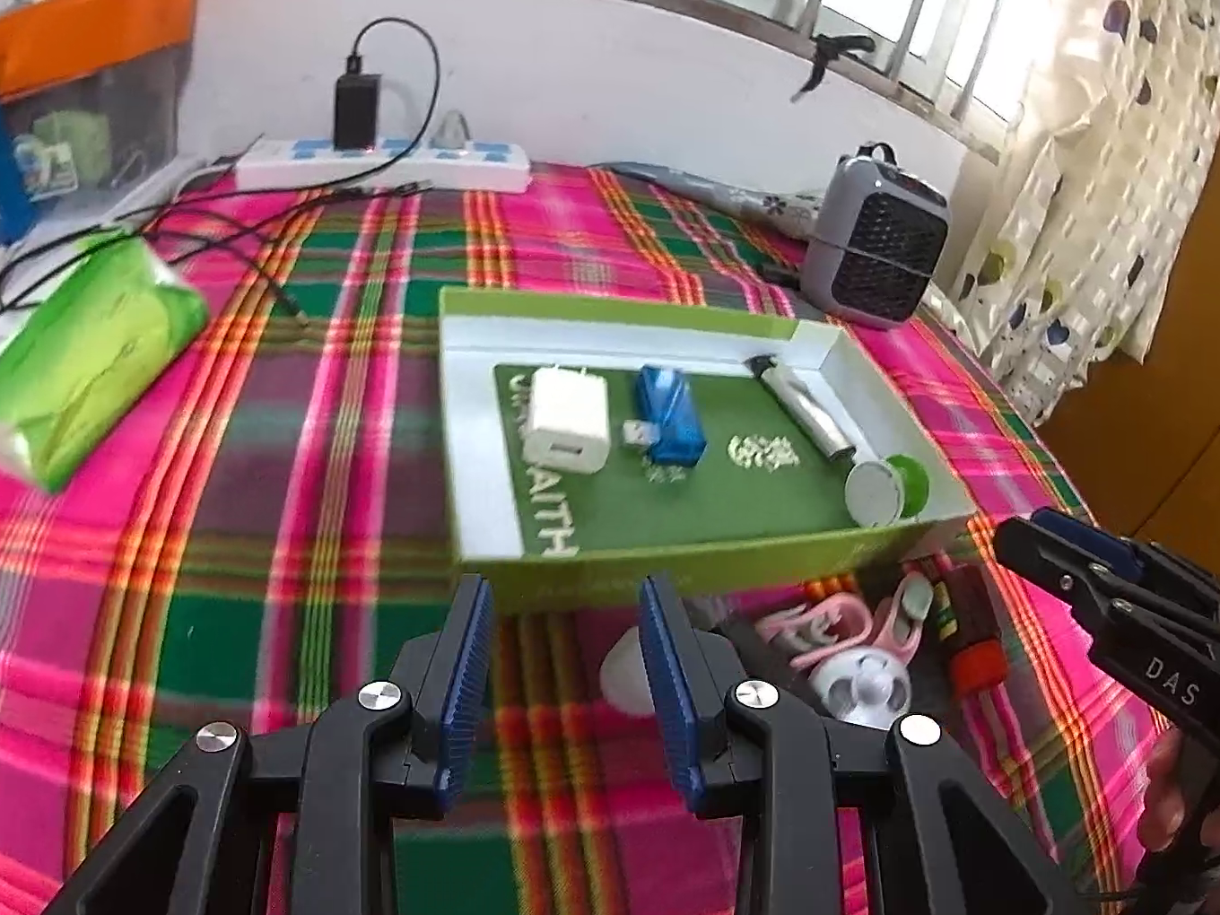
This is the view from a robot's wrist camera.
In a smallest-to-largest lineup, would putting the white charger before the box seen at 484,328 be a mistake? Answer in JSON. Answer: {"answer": "no"}
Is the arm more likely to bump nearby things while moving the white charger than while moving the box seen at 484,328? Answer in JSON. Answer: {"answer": "no"}
